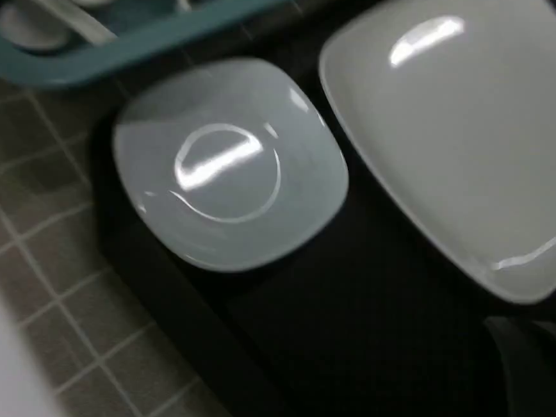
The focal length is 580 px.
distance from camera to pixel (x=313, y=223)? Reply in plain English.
The depth of pixel (x=313, y=223) is 12.9 inches.
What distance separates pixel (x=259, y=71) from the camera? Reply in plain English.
The picture puts pixel (x=259, y=71) at a depth of 13.8 inches.
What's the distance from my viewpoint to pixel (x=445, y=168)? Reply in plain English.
The depth at pixel (x=445, y=168) is 14.9 inches.
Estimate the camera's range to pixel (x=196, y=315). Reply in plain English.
Along the camera's viewing axis, pixel (x=196, y=315) is 11.5 inches out.
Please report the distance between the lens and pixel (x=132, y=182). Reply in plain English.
Pixel (x=132, y=182) lies at roughly 12.1 inches from the camera.
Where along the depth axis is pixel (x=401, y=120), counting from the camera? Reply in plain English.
The z-distance from the camera to pixel (x=401, y=120) is 15.0 inches.
